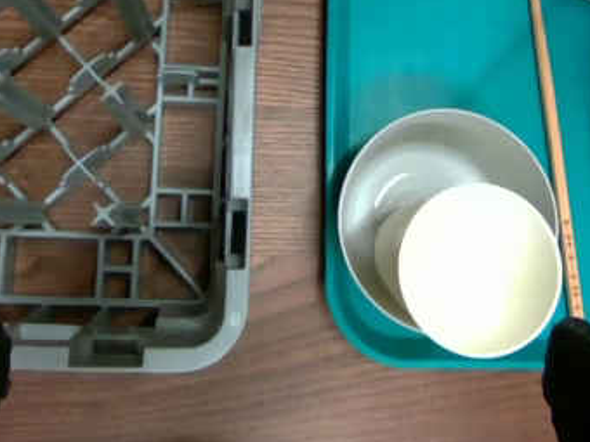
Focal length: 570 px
Q: For someone looking through this camera's viewfinder, is the grey bowl seen at (419, 148) on their right or left?
A: right
Q: Which way, left or right, should you tell someone standing in front of the camera and facing it to turn so the white cup seen at (479, 267) is straight ahead?
A: left
